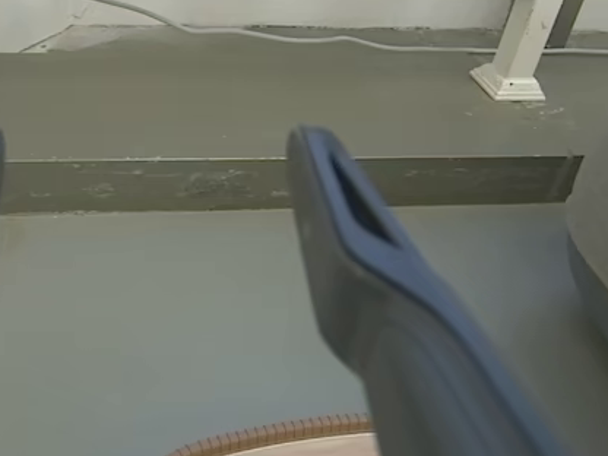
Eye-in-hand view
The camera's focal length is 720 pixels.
**Which is nearer in depth, point (x=287, y=382) or point (x=386, y=67)?**
It looks like point (x=287, y=382) is nearer.

**depth of point (x=192, y=314)
Measure in millimeters.**
Depth: 730 mm.

**Give me the direct distance from point (x=174, y=101) to point (x=192, y=314). Measure in millimeters.**
Looks like 297 mm.

**How much distance lies between point (x=46, y=366) and point (x=351, y=427), point to point, in millimeters?**
That's roughly 295 mm.

**In this picture, how far from the camera is point (x=46, y=366), in millimeters?**
Somewhere near 646 mm.

**I want to know how far point (x=66, y=47) is from the camera. Measure in millimeters.**
Depth: 956 mm.

**What depth would a depth sensor at the camera report for point (x=174, y=101), in millimeters?**
Roughly 890 mm.

